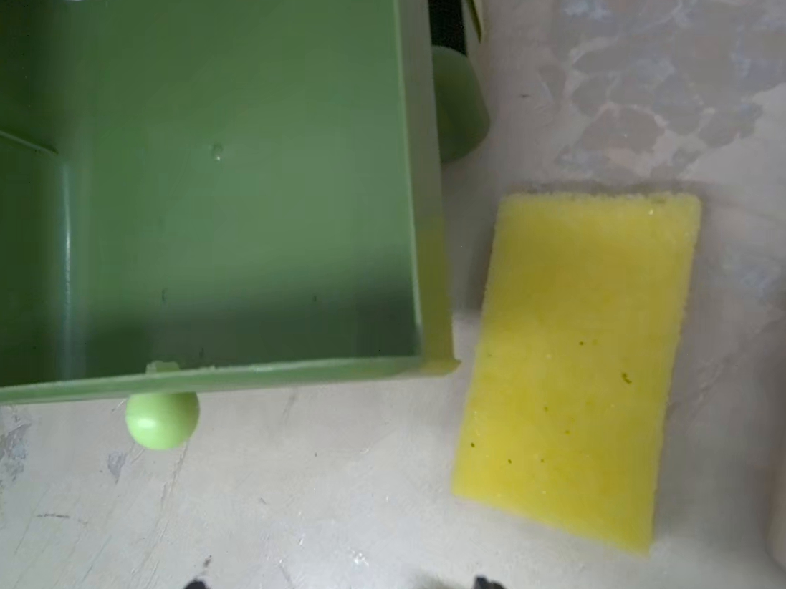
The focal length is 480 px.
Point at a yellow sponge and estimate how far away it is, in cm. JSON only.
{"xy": [559, 453], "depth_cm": 17.3}
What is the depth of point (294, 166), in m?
0.180
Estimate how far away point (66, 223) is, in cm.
23.5
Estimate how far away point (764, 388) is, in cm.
16.5
